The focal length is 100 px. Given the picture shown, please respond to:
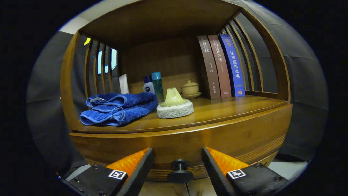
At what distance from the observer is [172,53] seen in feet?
1.573

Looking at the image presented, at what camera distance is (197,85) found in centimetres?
39.5

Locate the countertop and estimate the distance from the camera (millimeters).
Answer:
(227, 111), 166 millimeters

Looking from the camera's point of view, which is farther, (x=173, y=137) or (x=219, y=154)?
(x=173, y=137)

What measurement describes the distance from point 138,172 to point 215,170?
7.3 cm

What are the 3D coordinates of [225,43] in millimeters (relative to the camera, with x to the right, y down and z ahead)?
(176, -225, 287)

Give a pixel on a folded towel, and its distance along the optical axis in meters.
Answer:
[118,108], 0.192 meters

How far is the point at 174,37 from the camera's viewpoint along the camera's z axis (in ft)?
1.507

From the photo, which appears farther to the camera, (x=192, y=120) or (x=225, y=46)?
(x=225, y=46)

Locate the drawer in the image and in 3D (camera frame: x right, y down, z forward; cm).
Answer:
(176, 142), at (0.3, 6.6, 12.5)

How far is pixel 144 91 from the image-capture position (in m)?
0.457

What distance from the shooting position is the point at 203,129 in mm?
124

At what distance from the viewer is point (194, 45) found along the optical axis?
1.542 feet

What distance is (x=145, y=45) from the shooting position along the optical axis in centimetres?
48.0

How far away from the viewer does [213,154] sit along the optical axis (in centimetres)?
10.1

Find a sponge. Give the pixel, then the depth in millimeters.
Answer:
(175, 111), 184 millimeters

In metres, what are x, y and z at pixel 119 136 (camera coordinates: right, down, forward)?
(-0.083, 0.065, 0.131)

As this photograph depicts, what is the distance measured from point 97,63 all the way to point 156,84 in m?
0.269

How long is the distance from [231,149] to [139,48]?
23.75 inches

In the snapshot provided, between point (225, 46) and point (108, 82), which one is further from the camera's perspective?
point (108, 82)

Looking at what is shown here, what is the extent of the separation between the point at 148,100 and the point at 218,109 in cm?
19.0

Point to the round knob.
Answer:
(179,172)
